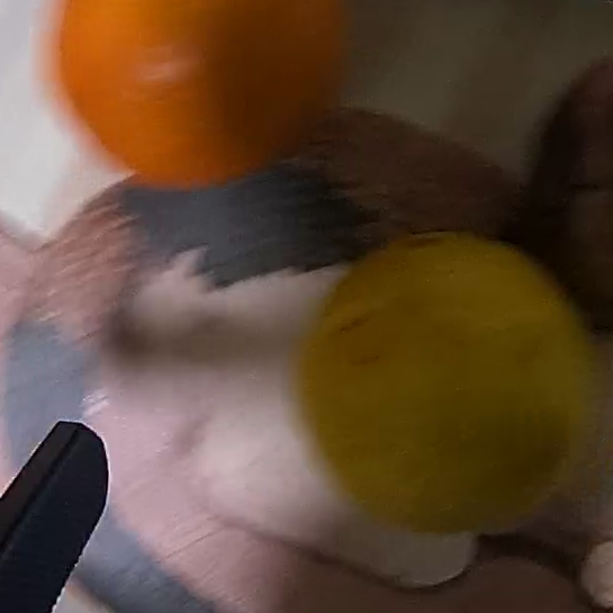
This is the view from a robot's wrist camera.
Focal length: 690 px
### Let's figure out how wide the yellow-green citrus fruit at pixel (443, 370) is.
0.059 m.

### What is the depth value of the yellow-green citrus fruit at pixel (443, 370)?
0.122 m.

